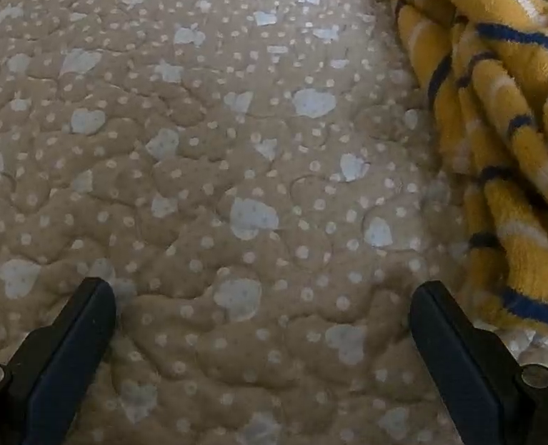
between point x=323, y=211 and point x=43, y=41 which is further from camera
point x=43, y=41
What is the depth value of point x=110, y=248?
roughly 12.2 cm
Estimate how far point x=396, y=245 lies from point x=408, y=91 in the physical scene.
roughly 8.1 cm
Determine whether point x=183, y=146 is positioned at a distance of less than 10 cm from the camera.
nope
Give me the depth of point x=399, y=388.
roughly 11.0 cm
